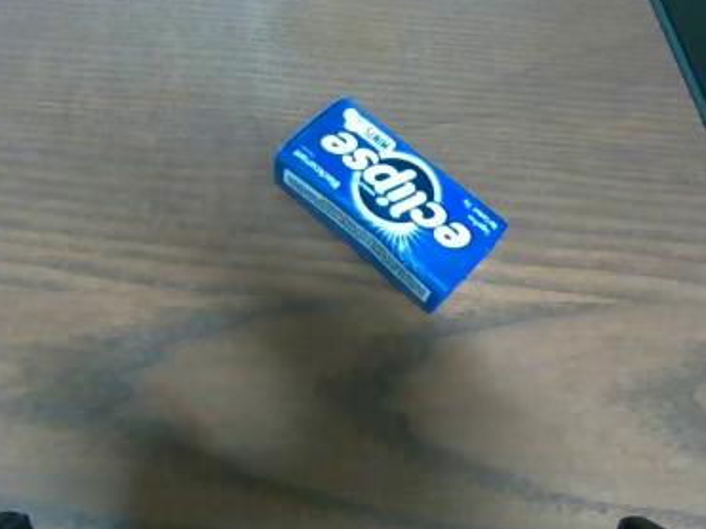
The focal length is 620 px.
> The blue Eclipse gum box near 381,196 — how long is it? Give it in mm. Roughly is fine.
77 mm
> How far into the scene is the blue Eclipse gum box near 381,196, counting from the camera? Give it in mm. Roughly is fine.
209 mm
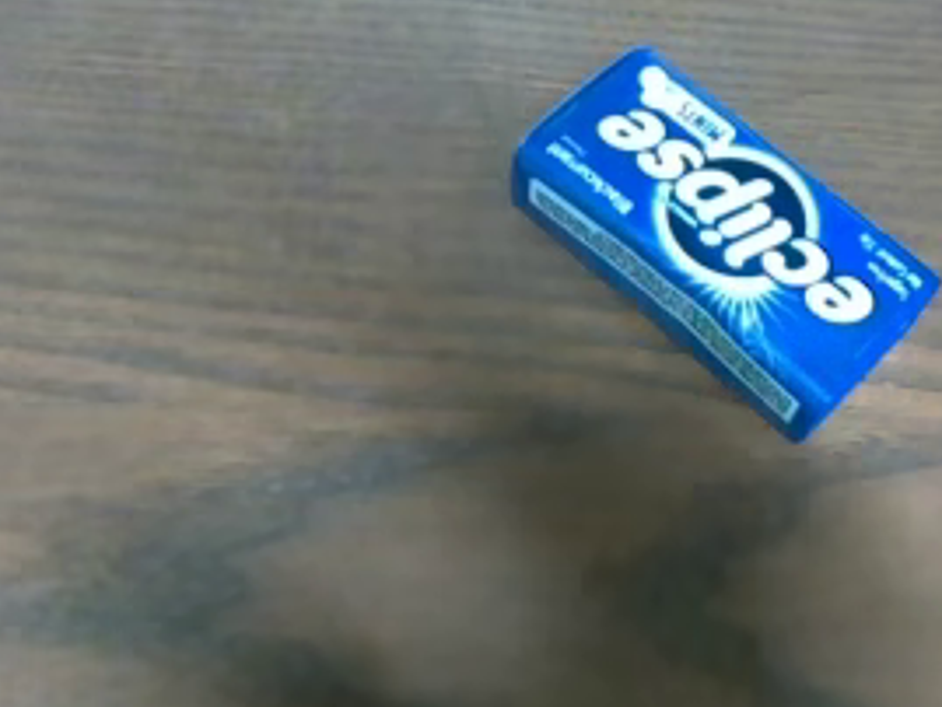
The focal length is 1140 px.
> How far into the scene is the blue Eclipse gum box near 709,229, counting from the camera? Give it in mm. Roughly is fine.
209 mm
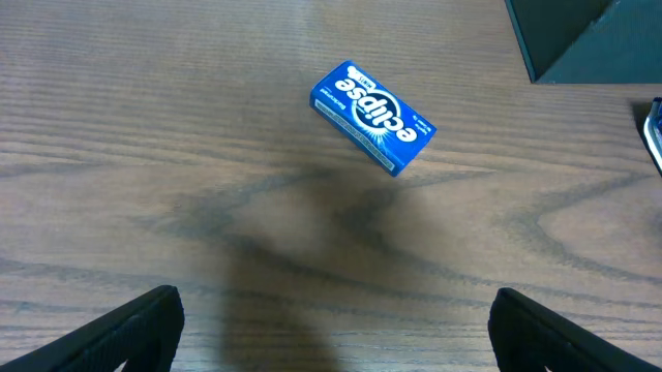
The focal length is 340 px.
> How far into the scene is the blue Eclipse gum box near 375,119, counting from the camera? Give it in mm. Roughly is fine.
208 mm
